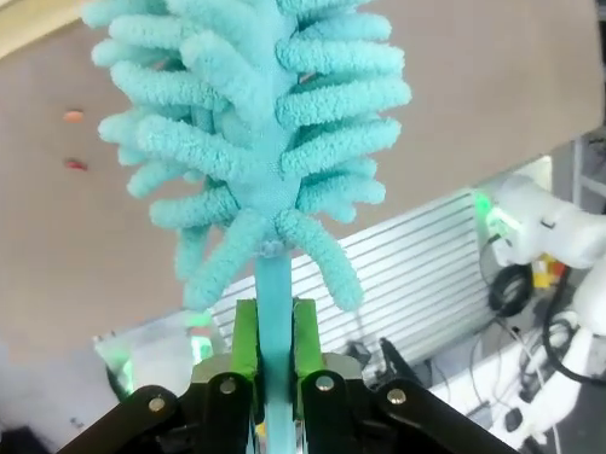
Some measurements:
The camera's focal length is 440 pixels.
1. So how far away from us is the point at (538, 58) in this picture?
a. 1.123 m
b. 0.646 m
b. 0.646 m
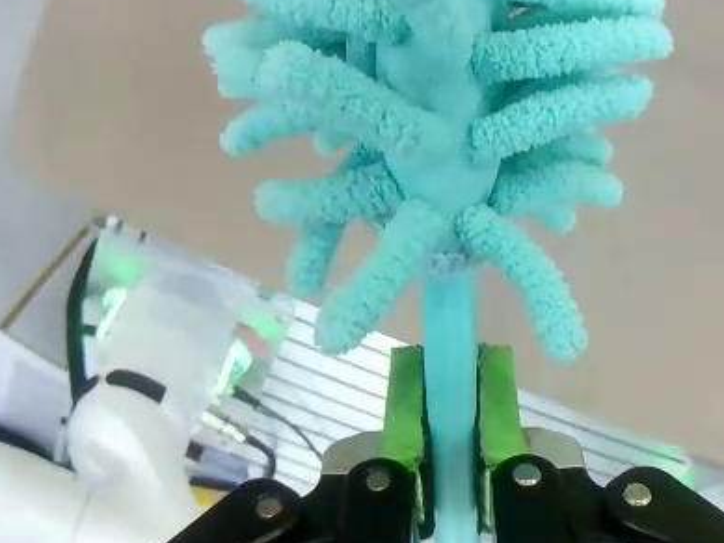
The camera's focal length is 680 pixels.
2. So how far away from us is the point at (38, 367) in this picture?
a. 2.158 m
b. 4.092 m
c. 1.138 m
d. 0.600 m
c. 1.138 m
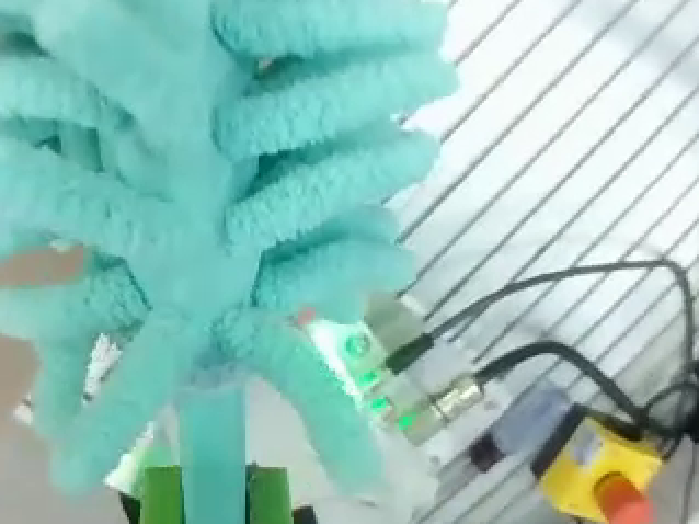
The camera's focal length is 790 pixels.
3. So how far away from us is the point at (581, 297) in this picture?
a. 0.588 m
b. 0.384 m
a. 0.588 m
